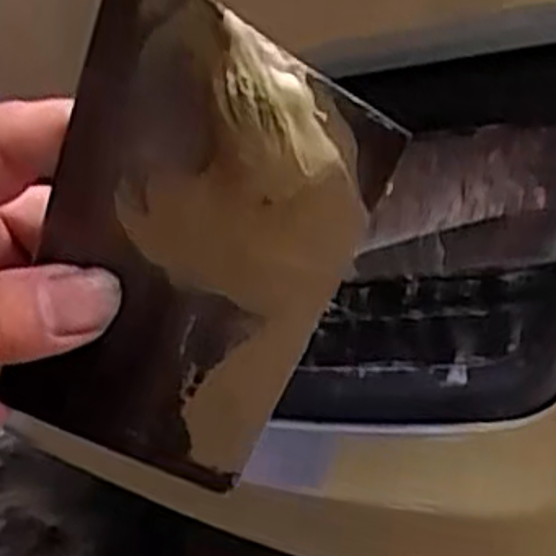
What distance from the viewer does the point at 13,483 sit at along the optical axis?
5.158 ft

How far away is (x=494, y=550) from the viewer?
45.6cm

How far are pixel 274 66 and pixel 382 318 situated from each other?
0.257 m

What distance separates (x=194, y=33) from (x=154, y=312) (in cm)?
7.7

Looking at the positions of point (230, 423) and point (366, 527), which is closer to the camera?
point (230, 423)

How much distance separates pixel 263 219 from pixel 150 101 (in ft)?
0.125

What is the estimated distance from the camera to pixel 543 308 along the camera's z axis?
16.53 inches

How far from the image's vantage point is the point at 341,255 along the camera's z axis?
24.7 cm

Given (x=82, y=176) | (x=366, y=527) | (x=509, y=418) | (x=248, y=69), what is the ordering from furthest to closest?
(x=366, y=527)
(x=509, y=418)
(x=82, y=176)
(x=248, y=69)

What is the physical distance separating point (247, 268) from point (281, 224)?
16 millimetres

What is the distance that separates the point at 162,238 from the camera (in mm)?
252

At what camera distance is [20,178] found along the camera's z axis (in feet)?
0.822

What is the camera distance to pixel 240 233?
0.248 metres

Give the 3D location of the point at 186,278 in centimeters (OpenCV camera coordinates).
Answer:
(-2.3, 0.0, 25.8)

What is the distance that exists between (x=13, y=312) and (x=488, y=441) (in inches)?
10.20

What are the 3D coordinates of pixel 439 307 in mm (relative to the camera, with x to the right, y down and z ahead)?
(73, 13, 446)

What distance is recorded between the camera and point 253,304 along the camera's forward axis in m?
0.259

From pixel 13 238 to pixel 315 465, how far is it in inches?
10.76

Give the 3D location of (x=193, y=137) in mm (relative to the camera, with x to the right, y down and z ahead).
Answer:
(-19, -32, 235)

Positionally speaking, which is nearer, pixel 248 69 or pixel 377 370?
pixel 248 69

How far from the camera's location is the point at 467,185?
0.476 metres

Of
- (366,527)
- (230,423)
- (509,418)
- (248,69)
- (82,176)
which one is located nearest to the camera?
(248,69)

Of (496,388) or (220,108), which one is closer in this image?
(220,108)
